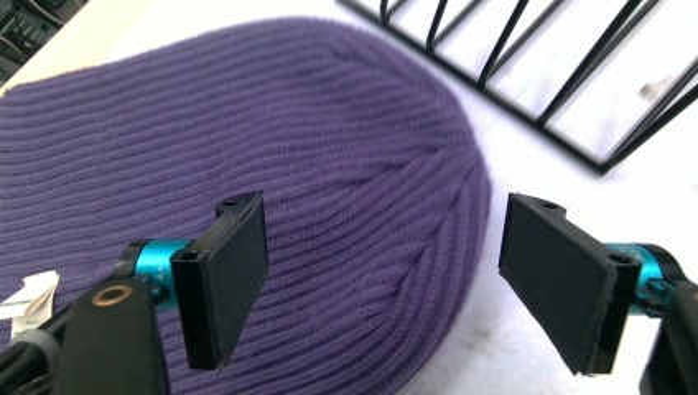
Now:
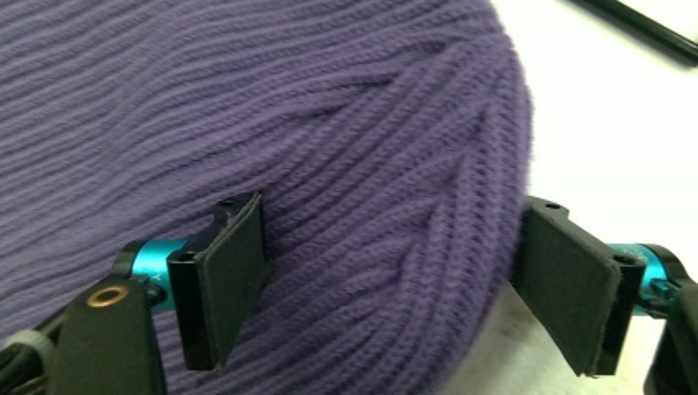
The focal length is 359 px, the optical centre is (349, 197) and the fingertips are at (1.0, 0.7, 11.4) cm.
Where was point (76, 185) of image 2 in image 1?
[185, 211]
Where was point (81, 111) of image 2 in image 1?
[195, 163]
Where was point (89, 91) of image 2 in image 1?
[203, 150]
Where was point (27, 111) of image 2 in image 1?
[159, 159]
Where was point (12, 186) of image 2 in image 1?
[140, 208]
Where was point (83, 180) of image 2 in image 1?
[190, 208]
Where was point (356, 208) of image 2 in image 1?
[375, 244]
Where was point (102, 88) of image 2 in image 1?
[212, 149]
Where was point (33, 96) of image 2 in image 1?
[165, 150]
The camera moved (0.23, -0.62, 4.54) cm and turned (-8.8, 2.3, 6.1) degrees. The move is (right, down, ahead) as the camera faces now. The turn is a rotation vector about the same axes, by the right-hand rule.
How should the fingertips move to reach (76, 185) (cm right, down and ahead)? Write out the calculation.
In image 1: (185, 211)
Lens distortion: small
Without the rotation = (185, 211) rotated by (8.8, -2.3, -6.1) degrees = (166, 174)
Shift in x = 166 - 76 = 90 px
Pixels from centre = 166 - 349 = -183 px
Depth = (focal length × move right - pixels from centre × move ahead) / shift = (359 × 0.23 - (-183) × 4.54) / 90 = (82.57 - (-830.82)) / 90 = 913.39 / 90 = 10.1 cm
Right of the camera = (x - centre x) × depth / focal length = (76 - 349) × 10.1 / 359 = -7.7 cm
Down from the camera = (y - centre y) × depth / focal length = (185 - 197) × 10.1 / 359 = -0.3 cm
Offset = (right, down, depth) - fingertips = (-7.7, -0.3, 10.1) - (1.0, 0.7, 11.4) = (-8.7, -1.0, -1.3) cm
Between the fingers? no
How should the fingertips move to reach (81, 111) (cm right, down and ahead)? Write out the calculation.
In image 1: (195, 163)
Lens distortion: small
Without the rotation = (195, 163) rotated by (8.8, -2.3, -6.1) degrees = (168, 123)
Shift in x = 168 - 81 = 87 px
Pixels from centre = 168 - 349 = -181 px
Depth = (focal length × move right - pixels from centre × move ahead) / shift = (359 × 0.23 - (-181) × 4.54) / 87 = (82.57 - (-821.74)) / 87 = 904.31 / 87 = 10.4 cm
Right of the camera = (x - centre x) × depth / focal length = (81 - 349) × 10.4 / 359 = -7.8 cm
Down from the camera = (y - centre y) × depth / focal length = (111 - 197) × 10.4 / 359 = -2.5 cm
Offset = (right, down, depth) - fingertips = (-7.8, -2.5, 10.4) - (1.0, 0.7, 11.4) = (-8.8, -3.2, -1.0) cm
Between the fingers? no
